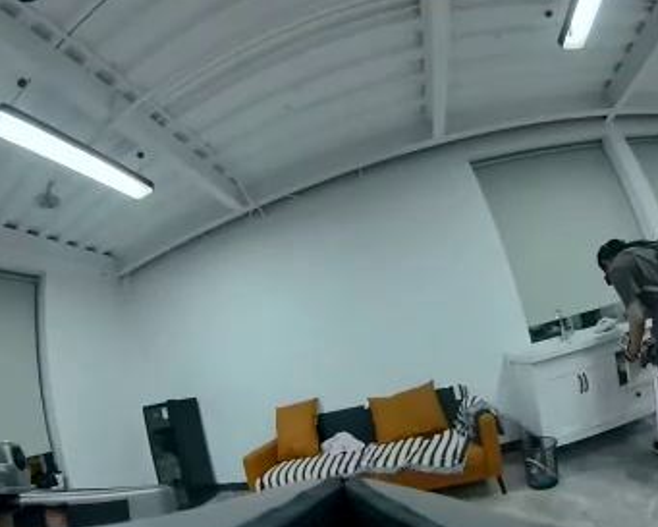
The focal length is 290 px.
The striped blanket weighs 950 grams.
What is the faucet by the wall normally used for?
It is used to turn on and control running water.
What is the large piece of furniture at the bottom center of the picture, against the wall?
A sofa
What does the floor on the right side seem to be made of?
Concrete
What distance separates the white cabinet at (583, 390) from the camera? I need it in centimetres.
approx. 134 cm
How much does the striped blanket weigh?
950 grams
